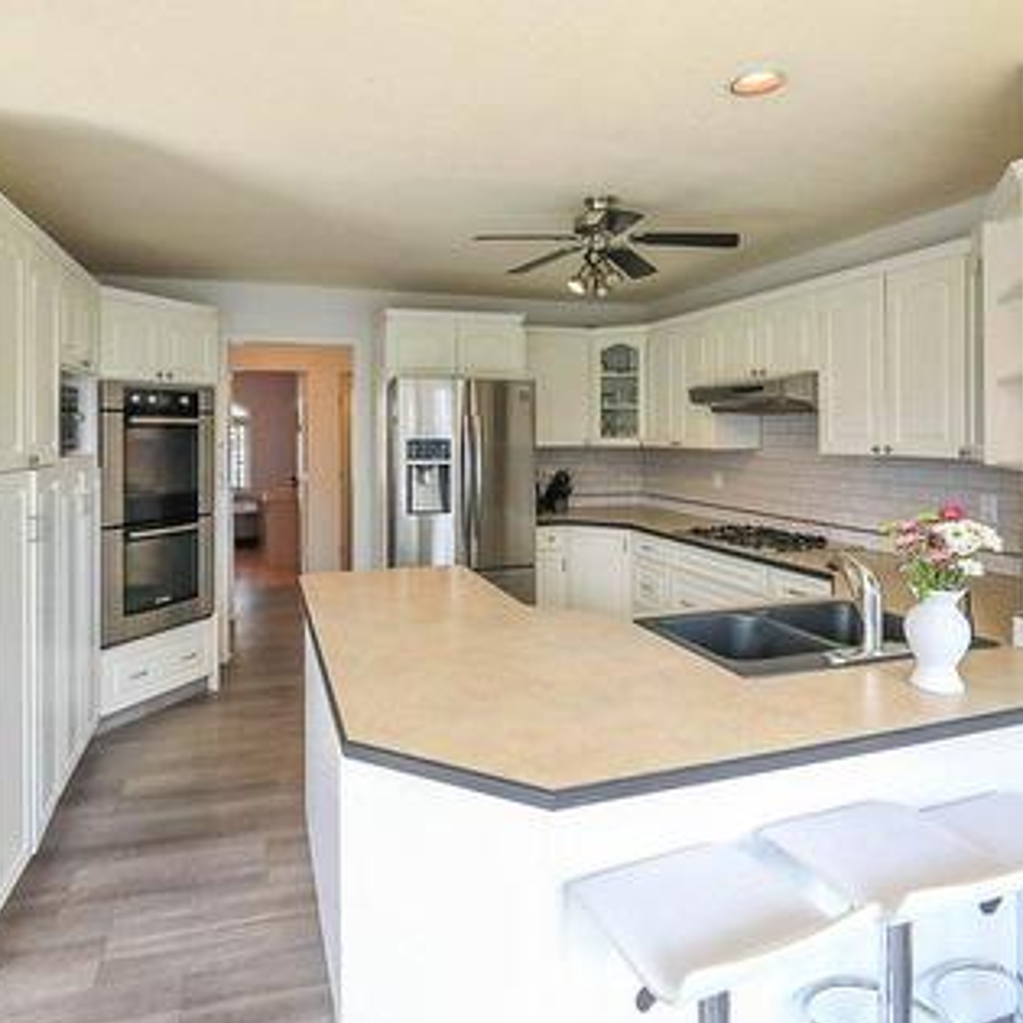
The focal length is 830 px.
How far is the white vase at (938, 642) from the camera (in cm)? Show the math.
Endpoints: (933, 591), (947, 695)
Real span ~ 24.0 cm
Span in the image = sqrt((947 - 933)**2 + (695 - 591)**2) = 105 px
Depth = focal length * real span / span in the image = 830 * 24.0 / 105 = 189.7 cm
